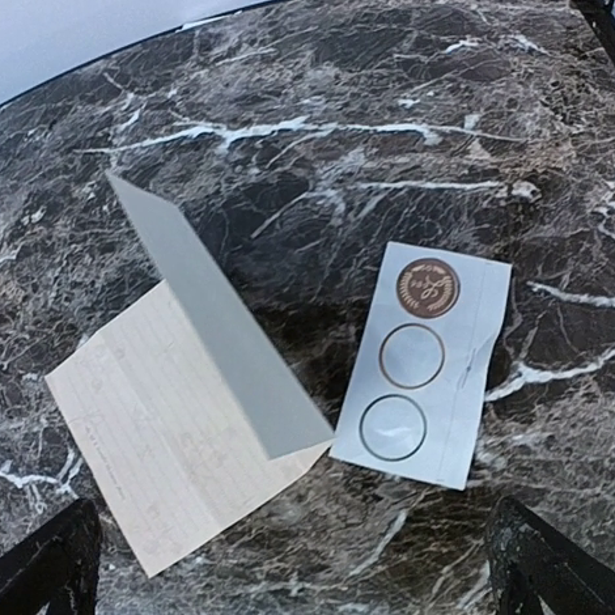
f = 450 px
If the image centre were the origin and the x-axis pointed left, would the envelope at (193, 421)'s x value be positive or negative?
positive
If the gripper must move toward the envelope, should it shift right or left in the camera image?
left
